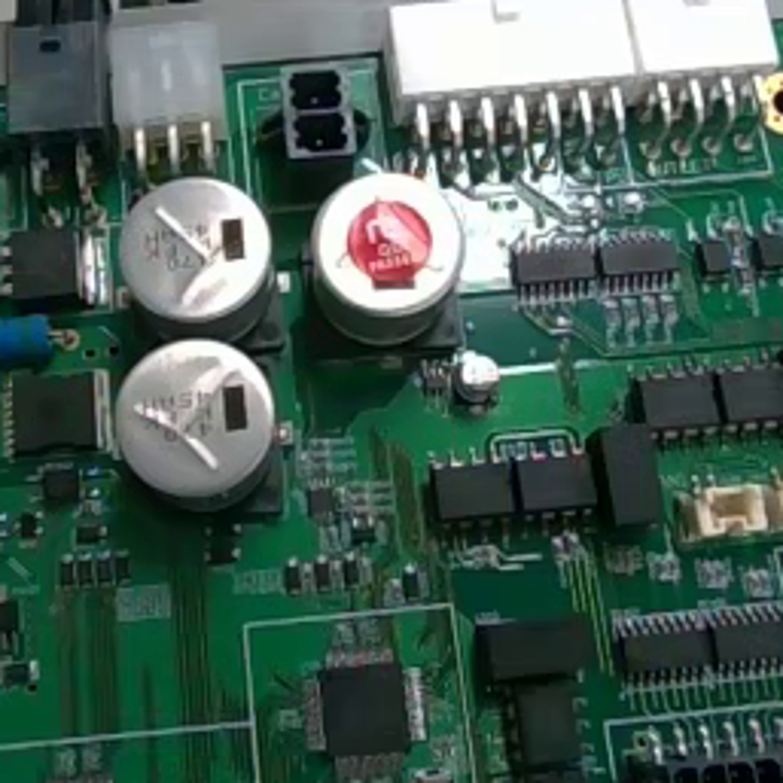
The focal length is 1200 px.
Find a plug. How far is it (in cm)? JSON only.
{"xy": [53, 77], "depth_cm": 14.8}
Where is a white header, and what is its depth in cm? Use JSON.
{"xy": [172, 77], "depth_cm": 15.2}
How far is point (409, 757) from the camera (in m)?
0.136
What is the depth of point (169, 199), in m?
0.139
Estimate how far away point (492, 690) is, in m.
0.138
